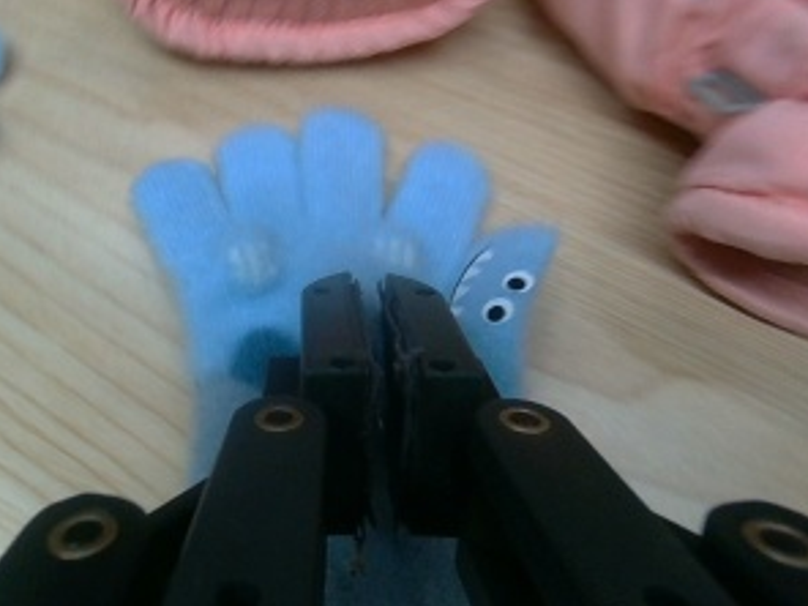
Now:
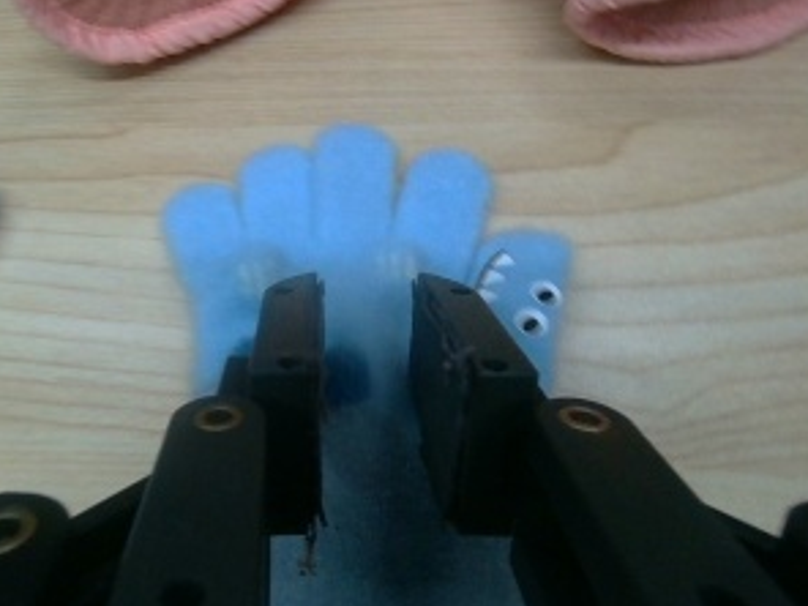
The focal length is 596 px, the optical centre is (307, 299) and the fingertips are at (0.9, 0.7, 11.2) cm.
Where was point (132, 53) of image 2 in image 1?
[193, 42]
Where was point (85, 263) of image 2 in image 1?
[34, 244]
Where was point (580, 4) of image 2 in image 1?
[684, 215]
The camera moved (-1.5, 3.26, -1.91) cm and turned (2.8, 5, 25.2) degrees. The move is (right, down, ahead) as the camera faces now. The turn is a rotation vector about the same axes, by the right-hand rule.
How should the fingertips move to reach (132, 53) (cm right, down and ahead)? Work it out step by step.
Match in image 1: (193, 42)
Lens distortion: small
With the camera's turn undone = (193, 42) rotated by (-2.8, -5, -25.2) degrees = (48, 153)
Shift in y = 153 - 53 = 100 px
Pixels from centre = 153 - 299 = -146 px
Depth = (focal length * move down - pixels from centre * move ahead) / shift = (596 * 3.26 - (-146) * (-1.91)) / 100 = (1942.96 - 278.86) / 100 = 1664.1 / 100 = 16.6 cm
Right of the camera = (x - centre x) * depth / focal length = (132 - 307) * 16.6 / 596 = -4.9 cm
Down from the camera = (y - centre y) * depth / focal length = (53 - 299) * 16.6 / 596 = -6.9 cm
From the fingertips = (right, down, depth) - fingertips = (-4.9, -6.9, 16.6) - (0.9, 0.7, 11.2) = (-5.8, -7.6, 5.4) cm
Between the fingers? no
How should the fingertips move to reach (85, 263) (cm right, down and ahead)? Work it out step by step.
Match in image 1: (34, 244)
Lens distortion: small
With the camera's turn undone = (34, 244) rotated by (-2.8, -5, -25.2) degrees = (-22, 409)
Shift in y = 409 - 263 = 146 px
Pixels from centre = 409 - 299 = 110 px
Depth = (focal length * move down - pixels from centre * move ahead) / shift = (596 * 3.26 - 110 * (-1.91)) / 146 = (1942.96 - (-210.1)) / 146 = 2153.06 / 146 = 14.7 cm
Right of the camera = (x - centre x) * depth / focal length = (85 - 307) * 14.7 / 596 = -5.5 cm
Down from the camera = (y - centre y) * depth / focal length = (263 - 299) * 14.7 / 596 = -0.9 cm
From the fingertips = (right, down, depth) - fingertips = (-5.5, -0.9, 14.7) - (0.9, 0.7, 11.2) = (-6.4, -1.6, 3.5) cm
Between the fingers? no
